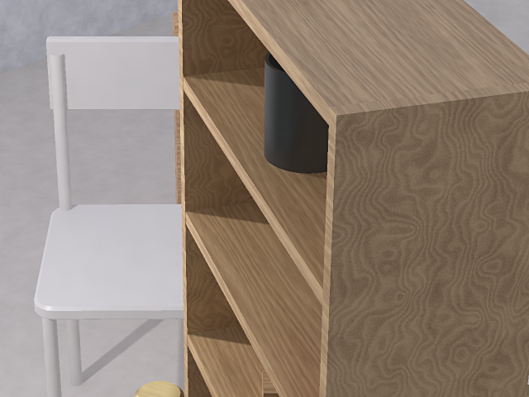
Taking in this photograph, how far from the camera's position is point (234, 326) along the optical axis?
162.3 centimetres

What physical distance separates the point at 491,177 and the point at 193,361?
2.016 ft

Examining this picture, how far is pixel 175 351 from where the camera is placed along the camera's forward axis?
11.623ft

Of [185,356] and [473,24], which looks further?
[185,356]

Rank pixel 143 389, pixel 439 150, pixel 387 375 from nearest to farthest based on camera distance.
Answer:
pixel 439 150, pixel 387 375, pixel 143 389

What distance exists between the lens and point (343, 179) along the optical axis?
3.479 feet

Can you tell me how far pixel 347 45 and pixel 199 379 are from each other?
23.81 inches

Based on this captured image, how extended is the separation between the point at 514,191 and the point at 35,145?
350.0 centimetres

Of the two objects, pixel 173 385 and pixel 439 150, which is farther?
pixel 173 385

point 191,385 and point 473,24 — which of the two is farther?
point 191,385

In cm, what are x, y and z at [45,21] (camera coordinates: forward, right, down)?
(503.1, -73.9, -60.0)

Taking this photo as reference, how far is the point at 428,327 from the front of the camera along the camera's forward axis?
3.765 ft

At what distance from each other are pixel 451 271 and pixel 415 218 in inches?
2.40

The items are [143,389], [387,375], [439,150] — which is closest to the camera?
[439,150]

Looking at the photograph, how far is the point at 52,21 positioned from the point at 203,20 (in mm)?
3694

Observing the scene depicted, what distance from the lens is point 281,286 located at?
1.410 m

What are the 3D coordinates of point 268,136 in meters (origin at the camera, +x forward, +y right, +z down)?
(1.294, 0.003, -0.054)

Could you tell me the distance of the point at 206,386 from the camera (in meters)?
1.650

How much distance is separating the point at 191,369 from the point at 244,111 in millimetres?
364

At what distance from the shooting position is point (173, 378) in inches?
135.74

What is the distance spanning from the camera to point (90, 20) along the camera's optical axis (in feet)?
16.996

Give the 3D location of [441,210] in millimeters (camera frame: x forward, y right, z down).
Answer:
(1099, 131, 9)

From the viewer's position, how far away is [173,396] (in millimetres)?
1563
